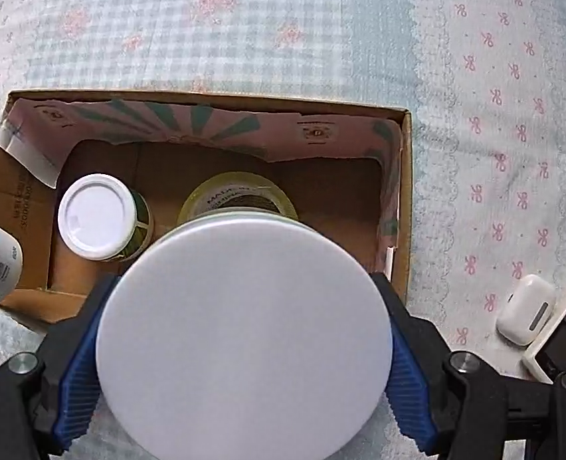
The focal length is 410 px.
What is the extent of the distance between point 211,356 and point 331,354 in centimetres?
2.5

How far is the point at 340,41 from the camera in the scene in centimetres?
34.1

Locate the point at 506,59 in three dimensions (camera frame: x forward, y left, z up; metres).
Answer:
(0.323, -0.219, 0.152)

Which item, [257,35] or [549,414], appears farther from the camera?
[257,35]

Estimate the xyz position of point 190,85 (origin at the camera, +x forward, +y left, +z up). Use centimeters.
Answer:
(35.2, 8.4, 13.2)

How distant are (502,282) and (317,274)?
0.974ft

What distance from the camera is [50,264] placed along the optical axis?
1.140 ft

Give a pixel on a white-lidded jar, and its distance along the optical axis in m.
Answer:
[97,217], 0.295 m

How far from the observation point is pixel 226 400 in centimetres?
8.2

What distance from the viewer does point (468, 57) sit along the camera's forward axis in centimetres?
32.8

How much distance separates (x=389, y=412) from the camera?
1.022ft

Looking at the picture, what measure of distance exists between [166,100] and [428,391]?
0.814ft

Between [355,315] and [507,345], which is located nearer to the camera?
[355,315]

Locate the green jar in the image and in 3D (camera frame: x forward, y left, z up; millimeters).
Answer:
(244, 350), at (83, 8, -25)

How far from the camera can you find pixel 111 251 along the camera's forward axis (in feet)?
0.95

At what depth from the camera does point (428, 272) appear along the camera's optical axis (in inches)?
12.69

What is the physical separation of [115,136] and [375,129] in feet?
0.73

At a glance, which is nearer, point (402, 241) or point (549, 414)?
point (549, 414)

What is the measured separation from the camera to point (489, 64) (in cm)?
32.6
